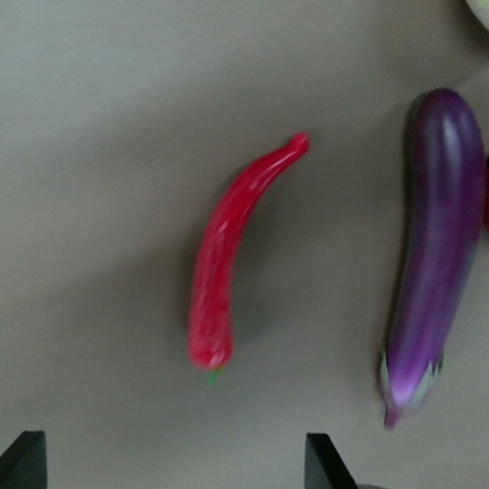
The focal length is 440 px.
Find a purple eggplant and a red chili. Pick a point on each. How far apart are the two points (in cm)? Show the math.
Purple eggplant: at (446, 157), depth: about 25.1 cm
Red chili: at (209, 323), depth: about 28.0 cm
Offset across the image: about 16.8 cm
Depth offset = 28.0 - 25.1 = 2.9 cm
Total distance = sqrt(offset across the image^2 + depth offset^2) = sqrt(16.8^2 + 2.9^2) = 17.0 cm
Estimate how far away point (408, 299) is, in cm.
29.6
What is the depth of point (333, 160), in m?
0.273
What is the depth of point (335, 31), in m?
0.242
